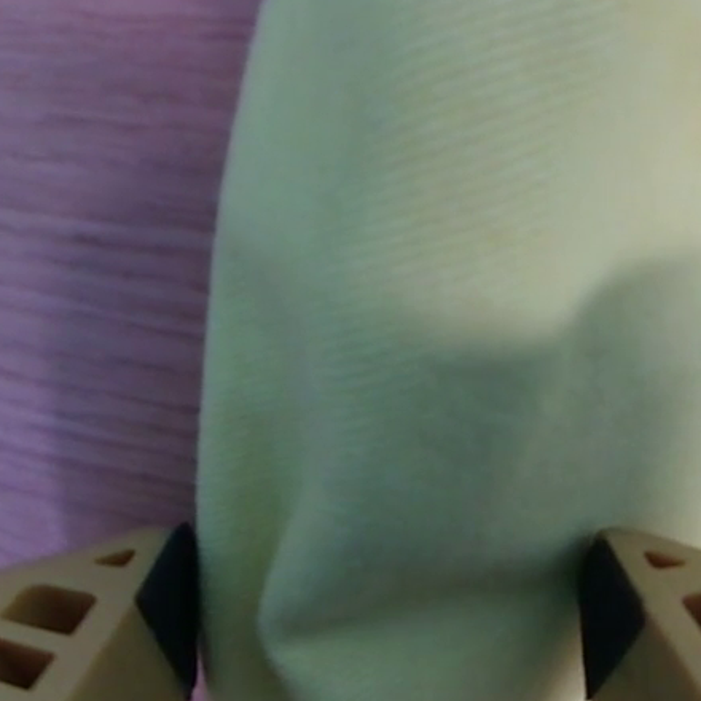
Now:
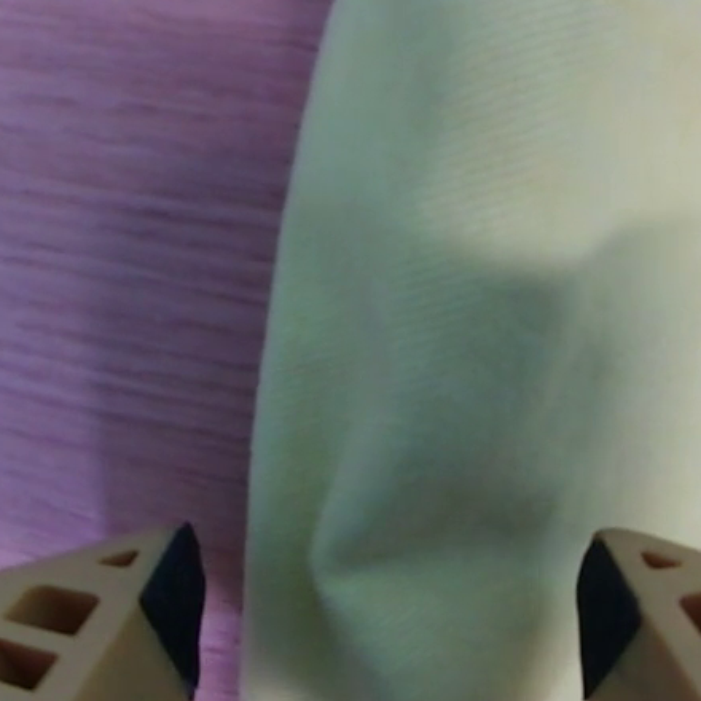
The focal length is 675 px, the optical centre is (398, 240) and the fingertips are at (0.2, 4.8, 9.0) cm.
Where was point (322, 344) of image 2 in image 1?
[266, 395]
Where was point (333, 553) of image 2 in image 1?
[281, 622]
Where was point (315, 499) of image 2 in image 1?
[263, 561]
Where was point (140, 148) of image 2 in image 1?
[67, 166]
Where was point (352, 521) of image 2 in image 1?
[297, 597]
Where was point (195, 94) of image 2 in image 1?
[123, 102]
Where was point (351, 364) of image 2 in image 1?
[296, 416]
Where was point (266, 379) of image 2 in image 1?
[206, 430]
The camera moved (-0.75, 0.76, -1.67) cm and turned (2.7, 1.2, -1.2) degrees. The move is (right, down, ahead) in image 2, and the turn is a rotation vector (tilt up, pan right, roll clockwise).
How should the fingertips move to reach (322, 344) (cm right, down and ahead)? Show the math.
In image 1: (266, 395)
Lens distortion: small
Without the rotation = (266, 395) rotated by (-2.7, -1.2, 1.2) degrees = (246, 427)
Parallax in y = 427 − 344 = 83 px
Pixels from centre = 427 − 240 = 187 px
Depth = (focal length × move down − pixels from centre × move ahead) ÷ parallax = (675 × 0.76 − 187 × (-1.67)) ÷ 83 = (513 − (-312.29)) ÷ 83 = 825.29 ÷ 83 = 9.9 cm
Right of the camera = (x − centre x) × depth ÷ focal length = (322 − 398) × 9.9 ÷ 675 = -1.1 cm
Down from the camera = (y − centre y) × depth ÷ focal length = (344 − 240) × 9.9 ÷ 675 = 1.5 cm
From the fingertips = (right, down, depth) − fingertips = (-1.1, 1.5, 9.9) − (0.2, 4.8, 9.0) = (-1.3, -3.3, 0.9) cm
Is that point where the fingertips would close? no
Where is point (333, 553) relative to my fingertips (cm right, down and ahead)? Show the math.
In image 1: (281, 622)
Lens distortion: too large to triangulate
Estimated depth ≈ 9.6 cm
Right of the camera ≈ -1.0 cm
Down from the camera ≈ 4.9 cm
From the fingertips = (right, down, depth) − fingertips = (-1.0, 4.9, 9.6) − (0.2, 4.8, 9.0) = (-1.2, 0.1, 0.6) cm
Is that point where the fingertips would close? yes
